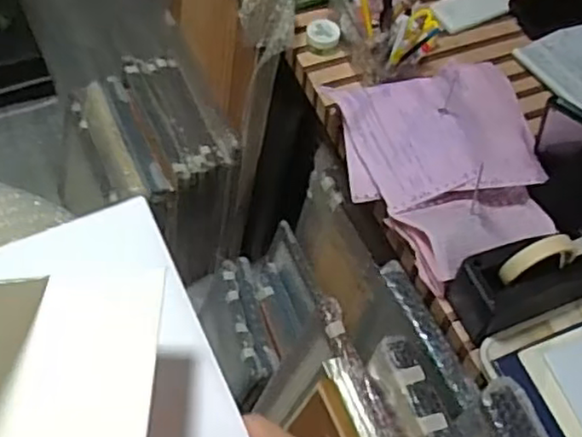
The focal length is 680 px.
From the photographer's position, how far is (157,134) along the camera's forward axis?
139.6 centimetres

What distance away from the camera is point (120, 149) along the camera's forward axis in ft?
4.483

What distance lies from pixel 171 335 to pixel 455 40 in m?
0.791

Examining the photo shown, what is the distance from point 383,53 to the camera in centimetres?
96.4

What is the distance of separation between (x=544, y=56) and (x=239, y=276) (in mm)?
699

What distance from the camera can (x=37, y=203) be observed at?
1.854 ft

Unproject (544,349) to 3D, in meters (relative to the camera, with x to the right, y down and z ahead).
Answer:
(0.294, 0.152, 0.772)

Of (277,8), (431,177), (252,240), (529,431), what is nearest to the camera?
(529,431)

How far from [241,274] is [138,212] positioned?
33.14 inches

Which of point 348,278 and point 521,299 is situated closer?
point 521,299

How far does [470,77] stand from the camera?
982 mm

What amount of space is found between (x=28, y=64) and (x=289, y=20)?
106.1 centimetres

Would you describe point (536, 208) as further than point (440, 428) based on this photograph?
Yes

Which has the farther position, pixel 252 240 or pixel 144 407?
pixel 252 240

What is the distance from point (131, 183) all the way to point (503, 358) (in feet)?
2.689

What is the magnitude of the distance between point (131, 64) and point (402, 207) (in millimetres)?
811

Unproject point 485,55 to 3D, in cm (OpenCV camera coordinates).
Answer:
(30.7, -25.5, 107.9)

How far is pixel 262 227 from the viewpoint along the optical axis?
1.532m

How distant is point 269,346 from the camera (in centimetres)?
128.5

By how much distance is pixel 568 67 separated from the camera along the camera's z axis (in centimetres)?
105.1

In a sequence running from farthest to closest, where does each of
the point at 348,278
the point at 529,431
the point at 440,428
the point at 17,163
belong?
the point at 17,163 > the point at 348,278 > the point at 440,428 > the point at 529,431

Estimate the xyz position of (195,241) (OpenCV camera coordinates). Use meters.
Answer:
(-0.203, 0.051, 1.469)

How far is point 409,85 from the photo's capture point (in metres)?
0.911
